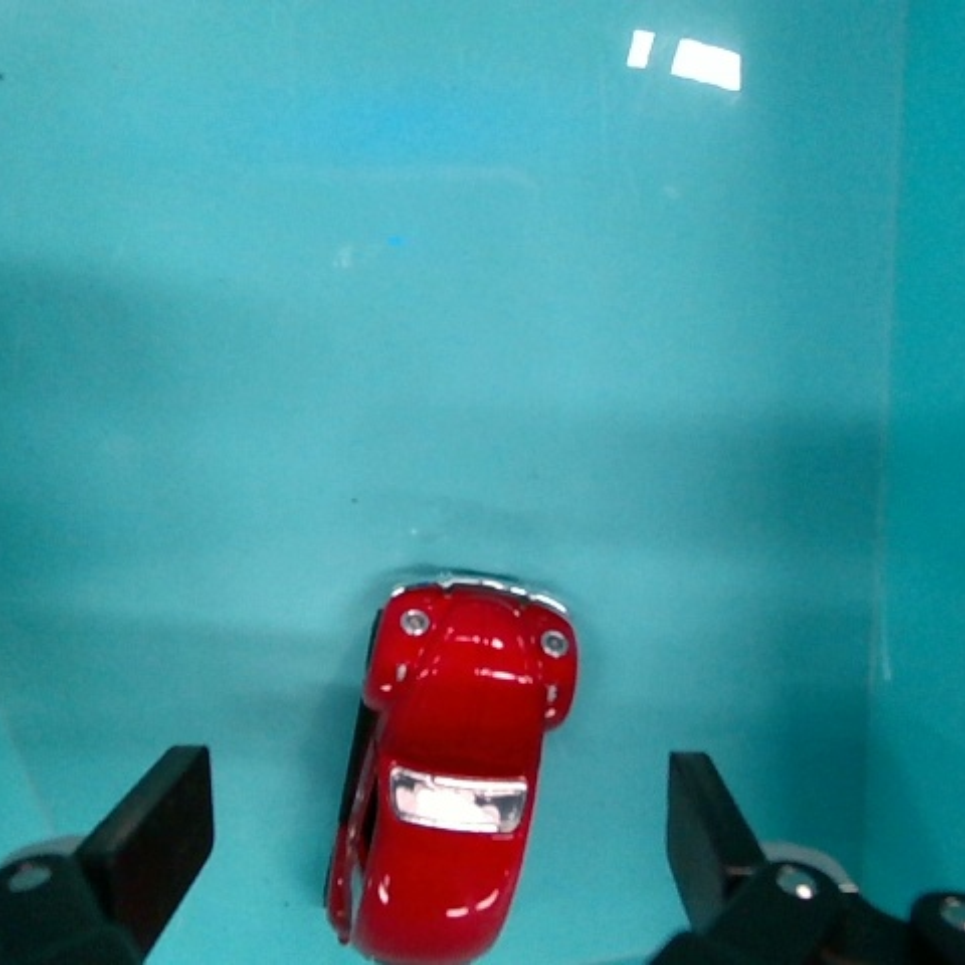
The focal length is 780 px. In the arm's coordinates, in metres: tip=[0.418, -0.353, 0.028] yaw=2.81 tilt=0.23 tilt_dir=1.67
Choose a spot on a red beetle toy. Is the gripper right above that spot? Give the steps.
Red beetle toy: at (449, 803)
Spot straight below the gripper: (446, 768)
Gap right in the picture ≈ 0.000 m
Gap up in the picture ≈ -0.006 m
Picture right, in the arm's axes = (cos(yaw), sin(yaw)) = (cos(2.81), sin(2.81)) = (-0.946, 0.326)
Picture up, in the arm's axes = (-sin(yaw), cos(yaw)) = (-0.326, -0.946)
Move = gap right × picture right + gap up × picture up = 0.000 × (-0.946, 0.326) + (-0.006) × (-0.326, -0.946) = (0.002, 0.006) m
Goal = tip + move = (0.418, -0.353) + (0.002, 0.006) = (0.420, -0.347) m
Distance to move = √(0.002² + 0.006²) = 0.006 m
Lined up (within 0.02 m)? 0.006 < 0.02, so yes
